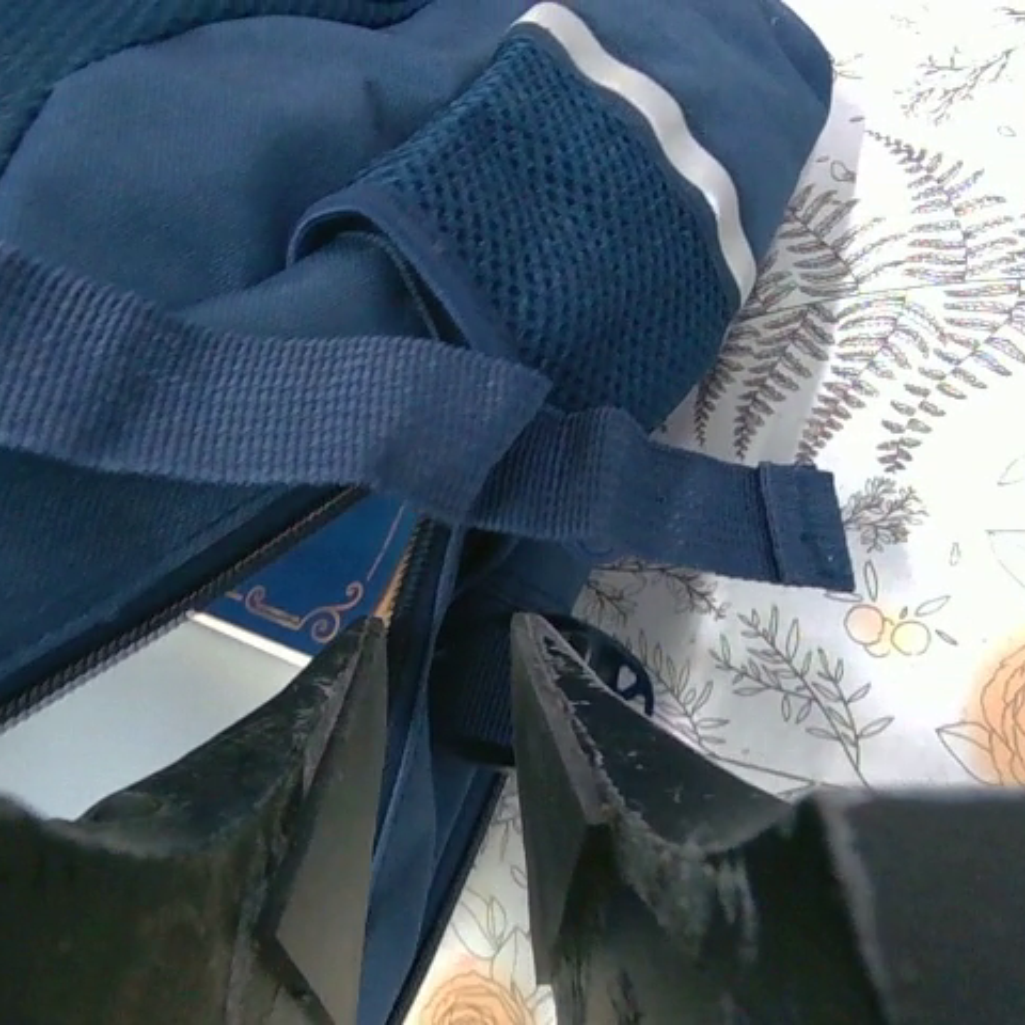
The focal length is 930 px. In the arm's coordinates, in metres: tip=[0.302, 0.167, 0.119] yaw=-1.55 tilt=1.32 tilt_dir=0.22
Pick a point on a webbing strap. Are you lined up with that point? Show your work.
Webbing strap: at (242, 396)
Spot straight below the gripper: (445, 636)
Gap right in the picture ~ -0.001 m
Gap up in the picture ~ 0.024 m
Picture right, in the arm's axes = (cos(yaw), sin(yaw)) = (cos(-1.55), sin(-1.55)) = (0.021, -1.000)
Picture up, in the arm's axes = (-sin(yaw), cos(yaw)) = (1.000, 0.021)
Move = gap right * picture right + gap up * picture up = -0.001 * (0.021, -1.000) + 0.024 * (1.000, 0.021) = (0.024, 0.002) m
Goal = tip + move = (0.302, 0.167) + (0.024, 0.002) = (0.326, 0.169) m
Distance to move = sqrt(0.024**2 + 0.002**2) = 0.024 m
Lined up (within 0.02 m)? 0.024 >= 0.02, so no
